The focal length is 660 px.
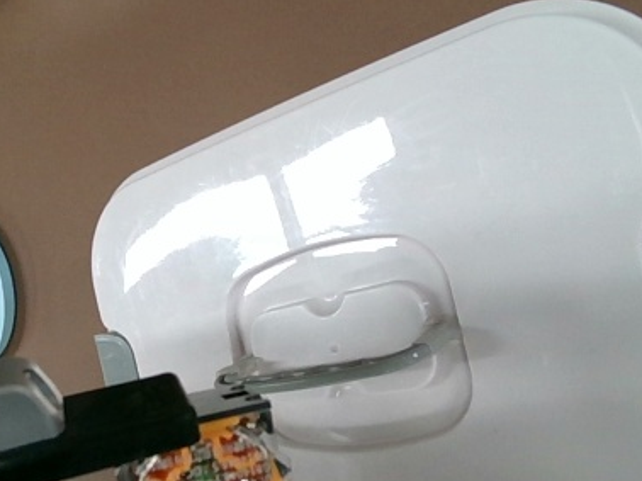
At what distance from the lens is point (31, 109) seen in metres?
0.657

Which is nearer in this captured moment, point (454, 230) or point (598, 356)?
point (598, 356)

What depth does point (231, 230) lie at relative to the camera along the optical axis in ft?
1.116

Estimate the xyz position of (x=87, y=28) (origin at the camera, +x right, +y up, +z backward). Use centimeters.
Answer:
(-21.8, 19.8, -60.5)

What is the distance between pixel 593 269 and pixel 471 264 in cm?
4.6

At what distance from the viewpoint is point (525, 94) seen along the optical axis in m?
0.259

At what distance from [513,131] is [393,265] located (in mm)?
75

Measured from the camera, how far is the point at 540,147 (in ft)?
0.844

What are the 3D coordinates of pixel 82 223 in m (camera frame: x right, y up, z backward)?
(-0.234, 0.017, -0.629)

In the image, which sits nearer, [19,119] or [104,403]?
[104,403]

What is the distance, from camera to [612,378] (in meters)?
0.249

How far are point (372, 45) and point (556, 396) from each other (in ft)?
0.930

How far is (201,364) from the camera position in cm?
35.7

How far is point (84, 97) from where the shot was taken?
2.014ft

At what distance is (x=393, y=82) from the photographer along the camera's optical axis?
28.7 centimetres

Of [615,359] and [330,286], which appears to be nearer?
[615,359]

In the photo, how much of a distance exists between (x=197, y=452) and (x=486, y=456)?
135mm

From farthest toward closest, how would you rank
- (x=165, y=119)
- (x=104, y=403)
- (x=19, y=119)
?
1. (x=19, y=119)
2. (x=165, y=119)
3. (x=104, y=403)

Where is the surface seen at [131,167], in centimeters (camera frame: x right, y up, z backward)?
(-17.2, 6.6, -58.9)

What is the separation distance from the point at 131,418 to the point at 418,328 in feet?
0.467

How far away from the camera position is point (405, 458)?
0.296m

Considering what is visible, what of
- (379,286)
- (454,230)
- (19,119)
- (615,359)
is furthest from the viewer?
(19,119)

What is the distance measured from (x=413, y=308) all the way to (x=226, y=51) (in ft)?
1.035
